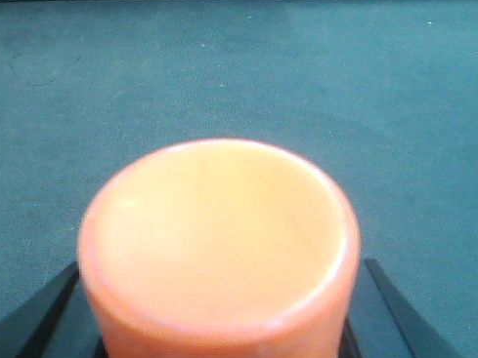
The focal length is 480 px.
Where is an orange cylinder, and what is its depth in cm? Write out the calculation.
Position in the image: (218, 234)
Endpoints: (80, 274), (356, 274)
Size in pixels = 356 - 80 = 276 px
Real size ~ 4.5 cm
Distance = focal length * real size / size in pixels = 480 * 4.5 / 276 = 7.8 cm
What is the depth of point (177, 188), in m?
0.09
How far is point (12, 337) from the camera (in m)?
0.08
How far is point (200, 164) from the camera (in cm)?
9.9
